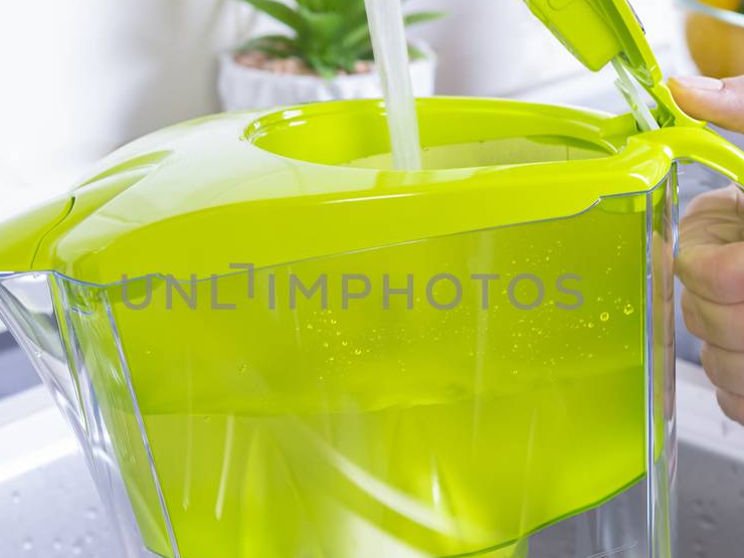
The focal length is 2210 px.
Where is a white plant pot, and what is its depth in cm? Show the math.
Location: (309, 86)
Edge pixels: (216, 89), (436, 73)
Span in the image = sqrt((436 - 216)**2 + (89 - 73)**2) = 221 px
Physical span ~ 9.5 cm
Distance = focal length * physical span / span in the image = 2210 * 9.5 / 221 = 95.0 cm
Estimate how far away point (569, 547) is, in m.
0.670
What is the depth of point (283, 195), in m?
0.617
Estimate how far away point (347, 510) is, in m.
0.637
